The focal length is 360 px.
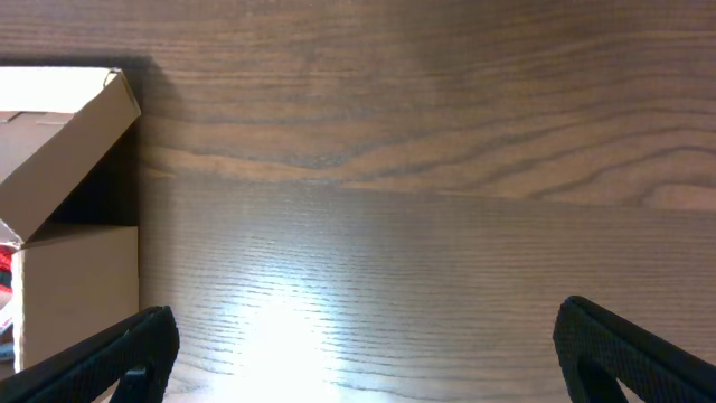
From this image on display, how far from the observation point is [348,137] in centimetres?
28.7

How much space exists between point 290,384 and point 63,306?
17.8 cm

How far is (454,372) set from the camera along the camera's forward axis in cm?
28.7

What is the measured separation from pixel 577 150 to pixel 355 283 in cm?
19.6

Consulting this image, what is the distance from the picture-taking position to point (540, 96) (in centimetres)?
26.6

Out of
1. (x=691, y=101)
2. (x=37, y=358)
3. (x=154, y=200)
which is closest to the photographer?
(x=37, y=358)

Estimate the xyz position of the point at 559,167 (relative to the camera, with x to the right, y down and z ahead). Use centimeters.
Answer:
(15.2, -2.4, 26.8)

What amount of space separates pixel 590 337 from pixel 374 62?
0.813ft

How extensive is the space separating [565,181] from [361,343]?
0.201 metres

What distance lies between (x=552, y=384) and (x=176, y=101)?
1.242 ft

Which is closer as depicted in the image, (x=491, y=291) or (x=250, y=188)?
(x=491, y=291)

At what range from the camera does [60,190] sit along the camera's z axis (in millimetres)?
236

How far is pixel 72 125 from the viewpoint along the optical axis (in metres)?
0.240

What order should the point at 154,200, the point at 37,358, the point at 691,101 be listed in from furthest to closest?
1. the point at 154,200
2. the point at 691,101
3. the point at 37,358

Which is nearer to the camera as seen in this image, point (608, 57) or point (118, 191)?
point (608, 57)

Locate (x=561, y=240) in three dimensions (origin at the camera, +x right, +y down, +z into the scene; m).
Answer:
(0.155, 0.030, 0.271)

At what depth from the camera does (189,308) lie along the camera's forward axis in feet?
1.030

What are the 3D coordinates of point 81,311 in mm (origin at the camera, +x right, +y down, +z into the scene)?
(-199, 81, 261)

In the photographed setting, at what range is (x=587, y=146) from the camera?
264 millimetres

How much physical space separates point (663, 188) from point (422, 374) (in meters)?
0.227

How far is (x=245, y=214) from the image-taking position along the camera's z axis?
30.2 centimetres

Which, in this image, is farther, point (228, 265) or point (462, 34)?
point (228, 265)

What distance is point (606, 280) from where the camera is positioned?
0.880ft
